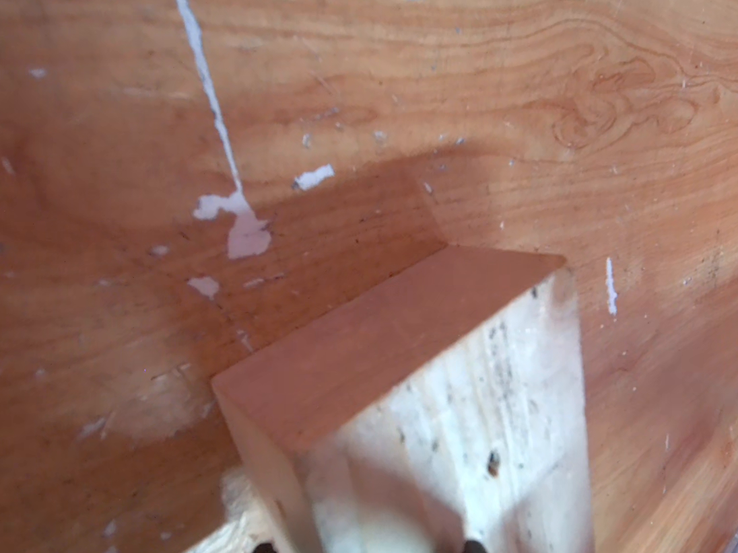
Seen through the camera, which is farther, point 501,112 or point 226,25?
point 501,112

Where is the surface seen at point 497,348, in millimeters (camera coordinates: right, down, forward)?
(26, 14, 90)

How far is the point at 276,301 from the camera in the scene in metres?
0.102

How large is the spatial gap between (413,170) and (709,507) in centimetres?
38.7

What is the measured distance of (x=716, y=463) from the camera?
1.110 ft

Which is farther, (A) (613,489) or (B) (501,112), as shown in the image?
(A) (613,489)

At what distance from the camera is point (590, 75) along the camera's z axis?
17.1 cm

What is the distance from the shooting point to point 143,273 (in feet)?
0.279

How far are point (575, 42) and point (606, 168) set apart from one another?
0.159 feet

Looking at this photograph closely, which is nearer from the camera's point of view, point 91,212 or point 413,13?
point 91,212

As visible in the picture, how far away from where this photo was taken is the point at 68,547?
8.0 centimetres

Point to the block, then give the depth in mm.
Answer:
(483, 422), 89 mm

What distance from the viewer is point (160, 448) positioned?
89 mm

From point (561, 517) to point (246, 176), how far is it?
0.108m

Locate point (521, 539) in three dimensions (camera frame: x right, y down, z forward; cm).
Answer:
(3.5, 5.7, 10.1)

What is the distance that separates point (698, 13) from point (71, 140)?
0.876 ft

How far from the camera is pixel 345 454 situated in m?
0.069

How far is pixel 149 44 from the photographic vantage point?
0.272 feet
